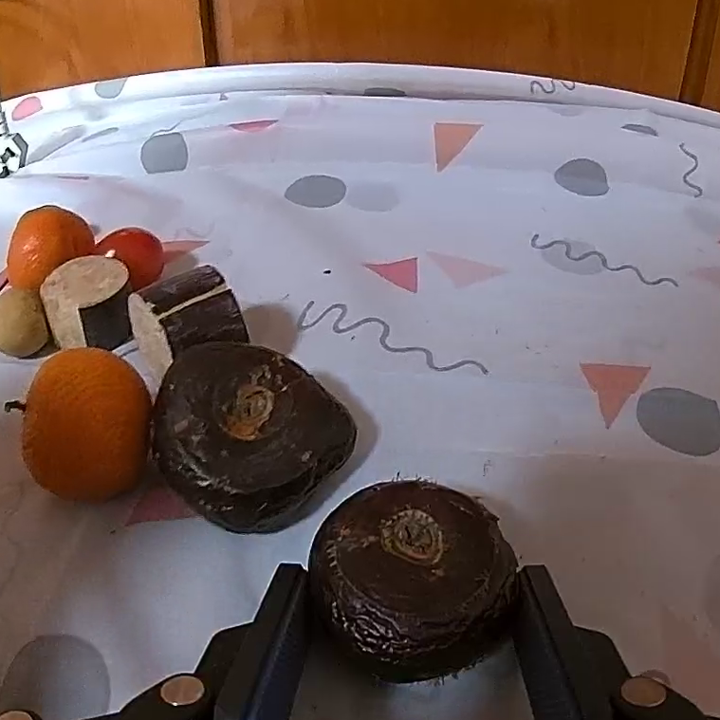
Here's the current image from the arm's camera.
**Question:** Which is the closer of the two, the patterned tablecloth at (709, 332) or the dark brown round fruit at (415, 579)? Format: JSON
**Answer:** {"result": "dark brown round fruit"}

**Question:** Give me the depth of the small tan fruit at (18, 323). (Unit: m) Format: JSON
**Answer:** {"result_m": 0.169}

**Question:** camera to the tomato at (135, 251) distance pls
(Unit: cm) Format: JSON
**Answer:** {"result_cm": 19.9}

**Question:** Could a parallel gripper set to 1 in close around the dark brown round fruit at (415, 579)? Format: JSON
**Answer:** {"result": false}

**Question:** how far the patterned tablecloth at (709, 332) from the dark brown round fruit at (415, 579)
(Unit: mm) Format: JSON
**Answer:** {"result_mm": 166}

